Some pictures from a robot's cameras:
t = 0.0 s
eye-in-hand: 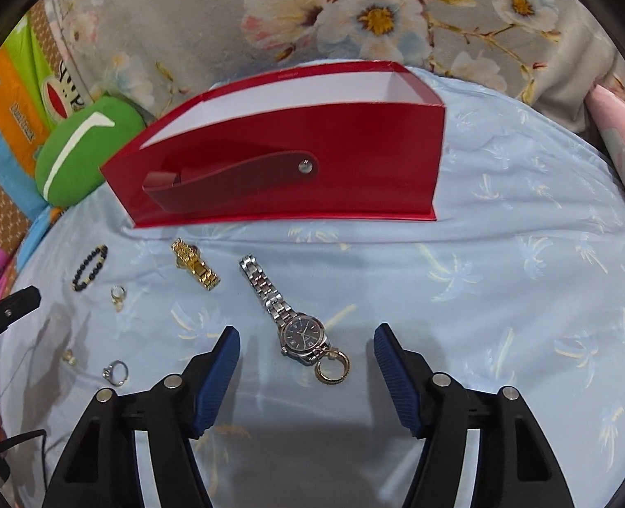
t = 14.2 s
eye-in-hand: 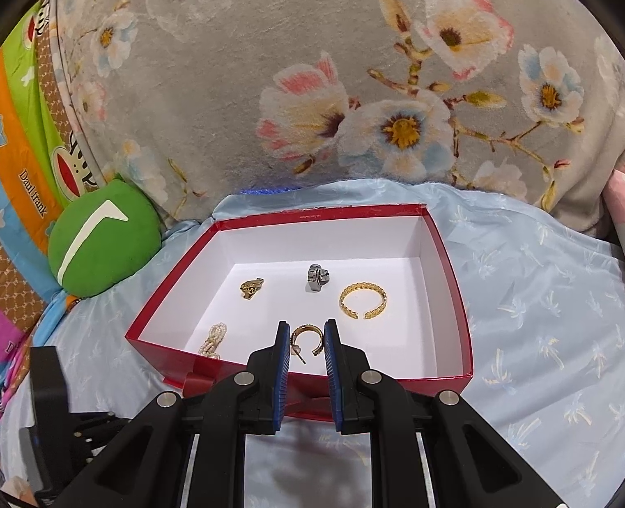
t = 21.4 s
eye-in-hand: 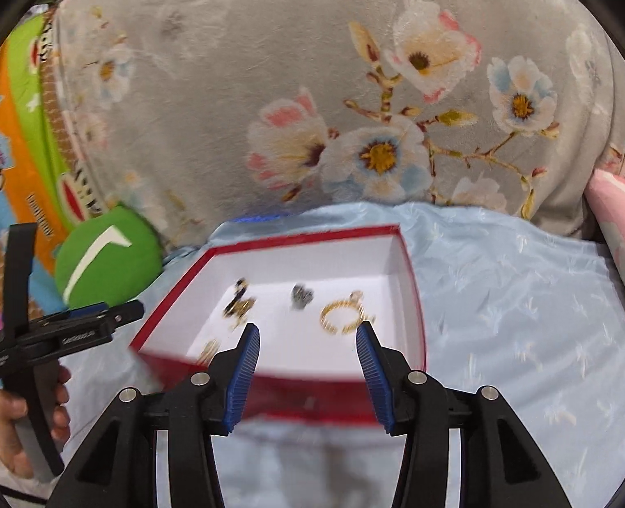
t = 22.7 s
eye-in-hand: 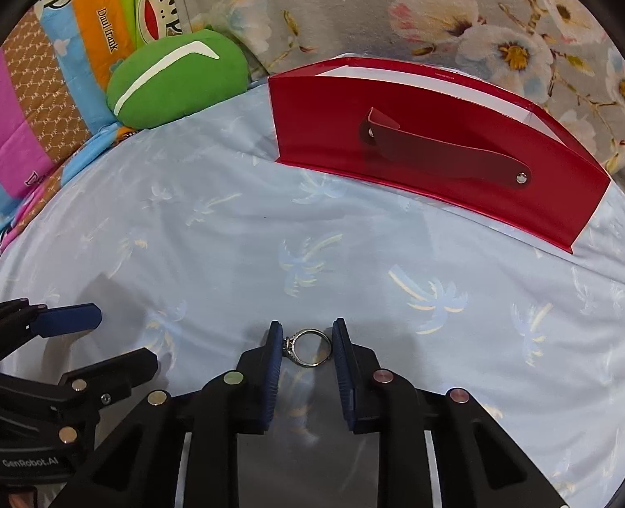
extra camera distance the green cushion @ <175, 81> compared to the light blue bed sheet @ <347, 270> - 10 inches.
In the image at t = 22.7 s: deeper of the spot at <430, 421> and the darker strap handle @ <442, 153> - The darker strap handle @ <442, 153>.
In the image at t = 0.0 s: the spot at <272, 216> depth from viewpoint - 8 inches.
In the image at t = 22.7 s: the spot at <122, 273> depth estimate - 6 inches.
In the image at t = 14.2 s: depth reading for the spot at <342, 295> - 13 inches.
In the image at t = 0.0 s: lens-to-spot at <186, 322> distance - 6 inches.
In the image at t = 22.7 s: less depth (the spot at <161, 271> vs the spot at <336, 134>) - The spot at <161, 271>.
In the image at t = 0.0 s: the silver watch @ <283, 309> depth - 6 inches.
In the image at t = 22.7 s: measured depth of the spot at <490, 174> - 6 inches.
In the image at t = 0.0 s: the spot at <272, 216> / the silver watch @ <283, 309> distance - 4 inches.
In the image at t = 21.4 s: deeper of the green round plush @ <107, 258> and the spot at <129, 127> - The green round plush @ <107, 258>.
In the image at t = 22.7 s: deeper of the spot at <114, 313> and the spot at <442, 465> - The spot at <114, 313>.
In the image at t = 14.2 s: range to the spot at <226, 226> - 16 inches.
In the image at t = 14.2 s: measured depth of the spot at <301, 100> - 15 inches.
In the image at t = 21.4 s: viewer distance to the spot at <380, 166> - 18 inches.
